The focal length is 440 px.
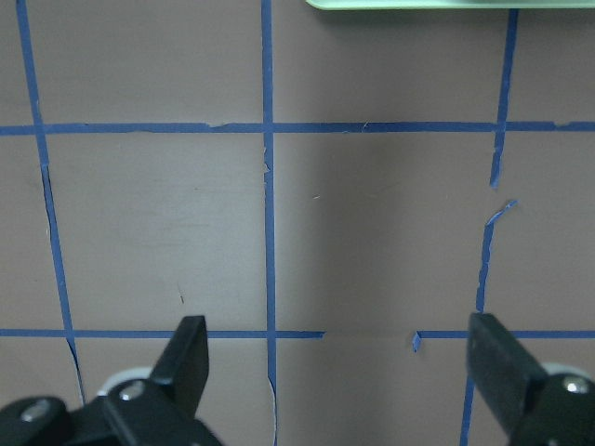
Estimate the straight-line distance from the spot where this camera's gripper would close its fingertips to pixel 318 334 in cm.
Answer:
35.9

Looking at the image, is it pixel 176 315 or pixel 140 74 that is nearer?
pixel 140 74

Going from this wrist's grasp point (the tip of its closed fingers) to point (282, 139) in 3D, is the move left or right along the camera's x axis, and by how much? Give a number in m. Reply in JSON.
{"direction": "left", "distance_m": 0.035}

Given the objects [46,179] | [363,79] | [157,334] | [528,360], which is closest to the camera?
[528,360]

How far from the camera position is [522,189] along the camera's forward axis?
1.506 feet

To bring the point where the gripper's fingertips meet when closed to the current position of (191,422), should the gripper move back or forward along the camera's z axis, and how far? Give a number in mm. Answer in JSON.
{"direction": "back", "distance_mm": 77}

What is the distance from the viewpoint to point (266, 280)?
48.7 cm

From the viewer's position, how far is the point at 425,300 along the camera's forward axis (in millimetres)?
493

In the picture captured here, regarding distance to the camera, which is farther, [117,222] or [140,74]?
[117,222]

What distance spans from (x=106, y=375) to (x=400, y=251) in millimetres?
378

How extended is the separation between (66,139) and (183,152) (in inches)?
4.81

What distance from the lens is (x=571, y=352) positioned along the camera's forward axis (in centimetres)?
50.9

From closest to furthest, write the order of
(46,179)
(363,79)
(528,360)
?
(528,360) < (363,79) < (46,179)

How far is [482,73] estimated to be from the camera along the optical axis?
1.410 ft

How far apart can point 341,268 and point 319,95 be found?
0.188m

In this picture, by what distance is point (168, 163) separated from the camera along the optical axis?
0.454 metres

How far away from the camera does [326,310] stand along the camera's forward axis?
1.630 ft

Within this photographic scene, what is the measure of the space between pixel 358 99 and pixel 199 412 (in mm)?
413

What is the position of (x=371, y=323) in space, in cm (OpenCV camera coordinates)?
(7.6, 11.8, 50.1)

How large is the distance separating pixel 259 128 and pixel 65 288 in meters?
0.287

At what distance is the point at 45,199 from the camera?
46.6 cm

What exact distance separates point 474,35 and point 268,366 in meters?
0.421

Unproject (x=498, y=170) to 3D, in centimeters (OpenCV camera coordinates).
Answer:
(20.2, -5.3, 45.4)

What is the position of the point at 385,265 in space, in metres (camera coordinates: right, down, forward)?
(0.089, 0.049, 0.483)

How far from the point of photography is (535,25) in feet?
1.370

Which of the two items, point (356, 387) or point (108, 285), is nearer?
point (108, 285)

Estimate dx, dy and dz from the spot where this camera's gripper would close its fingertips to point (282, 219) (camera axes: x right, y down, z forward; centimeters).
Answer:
(-3.7, -4.0, 31.0)
